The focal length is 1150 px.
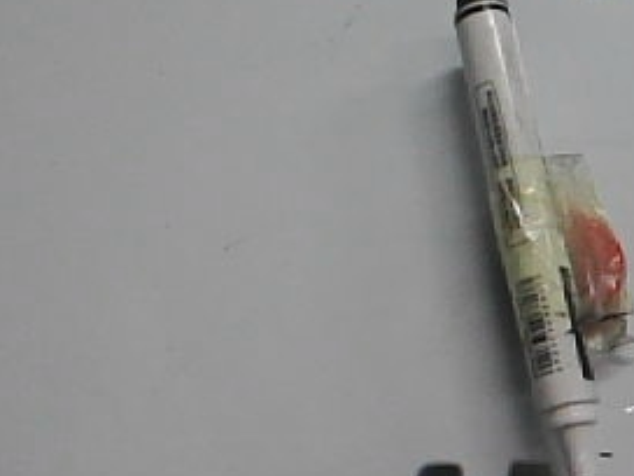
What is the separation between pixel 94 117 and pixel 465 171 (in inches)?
4.12

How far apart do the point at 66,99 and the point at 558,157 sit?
14.0cm

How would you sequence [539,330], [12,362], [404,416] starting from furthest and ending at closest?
[12,362] → [404,416] → [539,330]

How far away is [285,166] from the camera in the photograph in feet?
1.034

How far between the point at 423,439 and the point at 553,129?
0.293 ft

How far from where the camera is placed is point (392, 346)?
0.967 feet

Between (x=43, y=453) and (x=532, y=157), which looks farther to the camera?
(x=43, y=453)

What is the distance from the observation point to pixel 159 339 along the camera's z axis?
30.8 centimetres

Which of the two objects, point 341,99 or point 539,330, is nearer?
point 539,330

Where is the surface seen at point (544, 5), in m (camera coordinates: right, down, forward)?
(0.063, -0.065, 0.315)

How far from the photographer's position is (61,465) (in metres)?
0.303

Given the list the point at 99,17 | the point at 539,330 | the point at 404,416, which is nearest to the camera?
the point at 539,330

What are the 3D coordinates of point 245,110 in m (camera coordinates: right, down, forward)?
(-0.019, -0.035, 0.323)

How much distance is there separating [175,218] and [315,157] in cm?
4.1

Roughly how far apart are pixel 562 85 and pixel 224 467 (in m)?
0.134

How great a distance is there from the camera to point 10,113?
337 millimetres

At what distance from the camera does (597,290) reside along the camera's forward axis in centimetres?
27.3

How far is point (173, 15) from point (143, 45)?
1.2 centimetres

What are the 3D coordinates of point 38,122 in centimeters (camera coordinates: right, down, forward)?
(-7.6, -3.2, 33.4)

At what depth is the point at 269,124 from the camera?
1.050 feet

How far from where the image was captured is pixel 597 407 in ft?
0.920

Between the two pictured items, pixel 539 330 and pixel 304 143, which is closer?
pixel 539 330

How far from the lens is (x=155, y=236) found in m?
0.317
